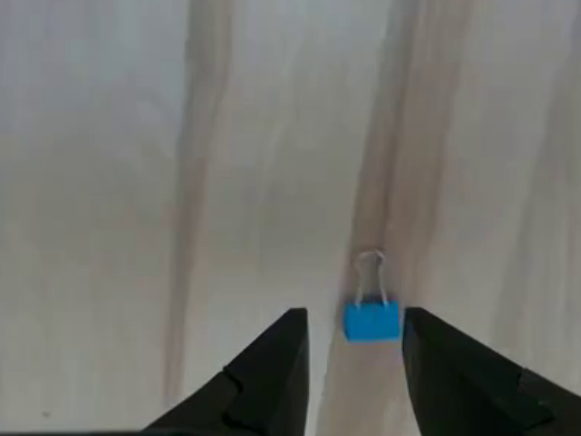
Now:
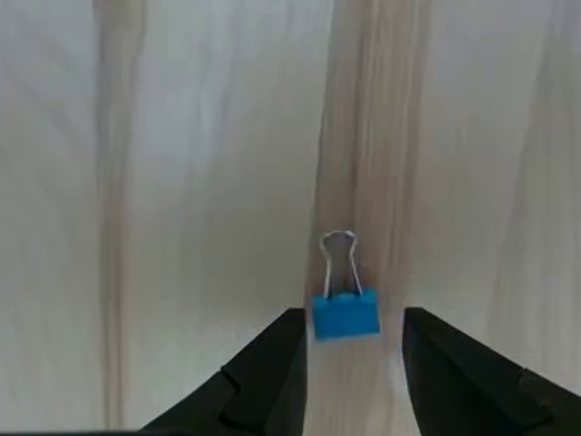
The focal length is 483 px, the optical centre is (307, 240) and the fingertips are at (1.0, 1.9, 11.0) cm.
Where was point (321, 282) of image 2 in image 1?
[354, 293]
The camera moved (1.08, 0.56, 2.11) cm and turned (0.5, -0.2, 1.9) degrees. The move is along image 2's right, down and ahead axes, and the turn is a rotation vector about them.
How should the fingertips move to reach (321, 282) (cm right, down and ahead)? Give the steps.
Match in image 1: (354, 293)
Lens distortion: small
Without the rotation = (354, 293) rotated by (-0.5, 0.2, -1.9) degrees = (358, 296)
Shift in x = 358 − 321 = 37 px
Pixels from centre = 358 − 307 = 51 px
Depth = (focal length × move right − pixels from centre × move ahead) ÷ shift = (483 × 1.08 − 51 × 2.11) ÷ 37 = (521.64 − 107.61) ÷ 37 = 414.03 ÷ 37 = 11.2 cm
Right of the camera = (x − centre x) × depth ÷ focal length = (321 − 307) × 11.2 ÷ 483 = 0.3 cm
Down from the camera = (y − centre y) × depth ÷ focal length = (282 − 240) × 11.2 ÷ 483 = 1.0 cm
From the fingertips = (right, down, depth) − fingertips = (0.3, 1.0, 11.2) − (1.0, 1.9, 11.0) = (-0.7, -0.9, 0.2) cm
Is that point where the fingertips would close? maybe
